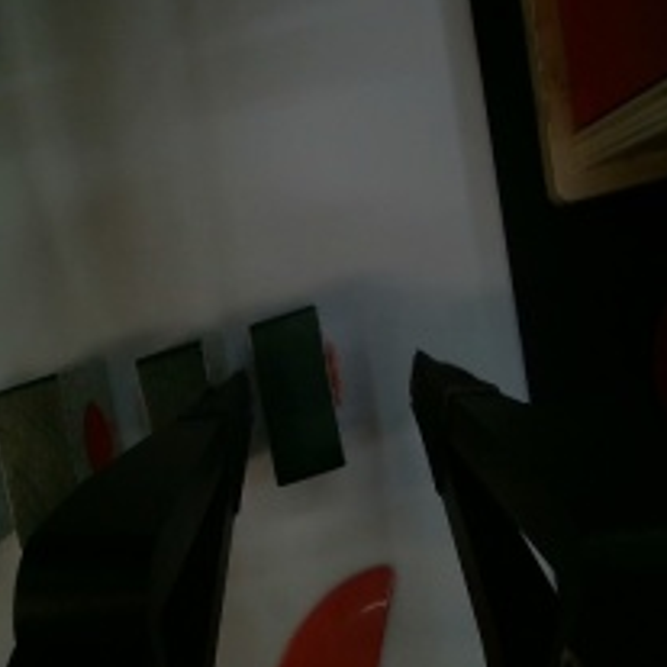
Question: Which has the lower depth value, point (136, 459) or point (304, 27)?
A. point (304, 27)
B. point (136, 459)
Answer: B

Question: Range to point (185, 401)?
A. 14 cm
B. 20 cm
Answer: A

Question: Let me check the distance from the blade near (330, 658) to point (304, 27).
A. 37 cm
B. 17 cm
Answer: B

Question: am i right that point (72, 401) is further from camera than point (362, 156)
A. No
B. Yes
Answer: A

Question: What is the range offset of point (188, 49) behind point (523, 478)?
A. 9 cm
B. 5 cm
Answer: A

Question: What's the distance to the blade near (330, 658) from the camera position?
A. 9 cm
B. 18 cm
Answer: B

